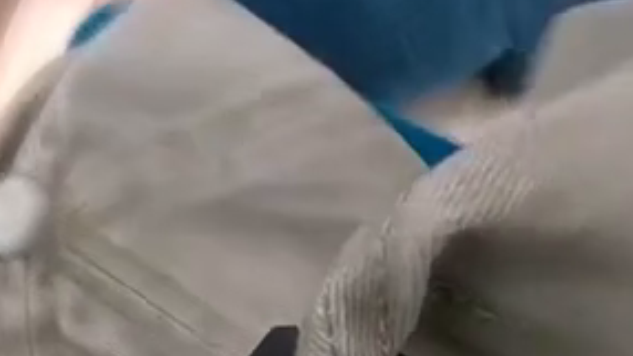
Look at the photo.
(1) Which is farther from the spot the photo was taken from, the tan hat seen at x=335, y=350 or the spot at pixel x=536, y=7?
[1] the tan hat seen at x=335, y=350 [2] the spot at pixel x=536, y=7
Solution: [2] the spot at pixel x=536, y=7
(2) Which of the spot at pixel x=567, y=164 and the spot at pixel x=52, y=107 is the camera farther from?
[1] the spot at pixel x=52, y=107 [2] the spot at pixel x=567, y=164
Solution: [1] the spot at pixel x=52, y=107
(3) Range to the spot at pixel x=483, y=166?
[1] 2.5 cm [2] 8.1 cm [3] 4.5 cm
Solution: [2] 8.1 cm
